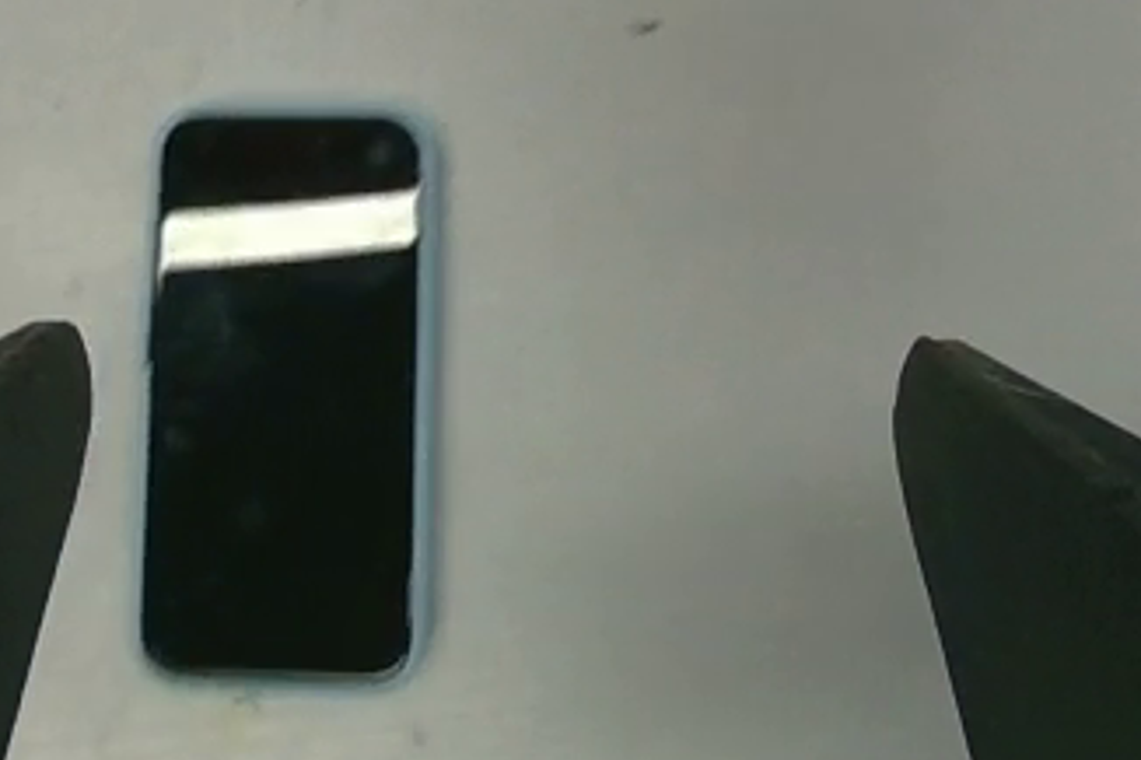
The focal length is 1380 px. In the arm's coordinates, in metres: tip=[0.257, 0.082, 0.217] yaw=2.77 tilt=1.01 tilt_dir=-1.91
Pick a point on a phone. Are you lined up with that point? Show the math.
Phone: at (288, 471)
Where the gripper would land, going straight down: (539, 371)
Gap right in the image ≈ -0.064 m
Gap up in the image ≈ -0.026 m
Image right, in the arm's axes = (cos(yaw), sin(yaw)) = (cos(2.77), sin(2.77)) = (-0.932, 0.363)
Image up, in the arm's axes = (-sin(yaw), cos(yaw)) = (-0.363, -0.932)
Move = gap right × image right + gap up × image up = -0.064 × (-0.932, 0.363) + (-0.026) × (-0.363, -0.932) = (0.069, 0.001) m
Goal = tip + move = (0.257, 0.082) + (0.069, 0.001) = (0.326, 0.083) m
Length of the move = √(0.069² + 0.001²) = 0.069 m
Lined up (within 0.02 m)? 0.069 ≥ 0.02, so no
